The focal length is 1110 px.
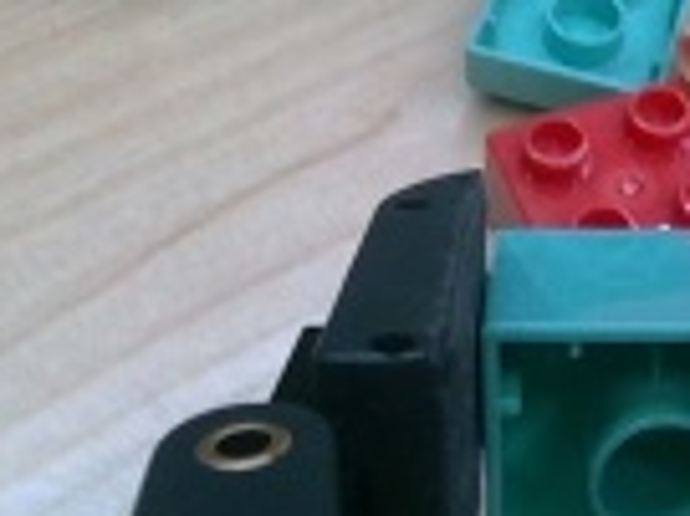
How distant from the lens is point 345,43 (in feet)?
0.63

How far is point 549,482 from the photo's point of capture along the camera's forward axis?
0.303ft

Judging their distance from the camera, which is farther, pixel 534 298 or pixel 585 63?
pixel 585 63

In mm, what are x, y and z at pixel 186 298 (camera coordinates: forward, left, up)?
(169, 22, -6)

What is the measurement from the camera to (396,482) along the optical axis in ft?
0.25

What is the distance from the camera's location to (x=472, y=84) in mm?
179

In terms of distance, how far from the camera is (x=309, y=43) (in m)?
0.19

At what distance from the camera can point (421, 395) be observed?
0.244 ft

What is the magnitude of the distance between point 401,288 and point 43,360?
9.5 centimetres

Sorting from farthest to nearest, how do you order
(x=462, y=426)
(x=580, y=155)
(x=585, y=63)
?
(x=585, y=63) > (x=580, y=155) > (x=462, y=426)

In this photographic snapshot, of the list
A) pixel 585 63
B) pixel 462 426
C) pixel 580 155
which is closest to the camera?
pixel 462 426

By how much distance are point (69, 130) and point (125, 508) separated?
0.213ft

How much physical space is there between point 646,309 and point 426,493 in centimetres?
2.4

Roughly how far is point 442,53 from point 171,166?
4.9 centimetres

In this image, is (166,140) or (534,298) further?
(166,140)

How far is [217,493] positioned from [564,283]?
0.04 m

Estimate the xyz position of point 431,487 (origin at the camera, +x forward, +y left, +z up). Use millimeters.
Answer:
(76, -6, -16)

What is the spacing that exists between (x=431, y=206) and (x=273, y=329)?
0.236ft

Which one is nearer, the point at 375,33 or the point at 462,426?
the point at 462,426

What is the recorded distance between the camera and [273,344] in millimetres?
164

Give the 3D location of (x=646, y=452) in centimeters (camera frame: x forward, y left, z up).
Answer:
(9.0, -2.5, -1.6)

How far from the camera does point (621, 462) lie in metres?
0.09

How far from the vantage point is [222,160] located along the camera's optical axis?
0.597 ft
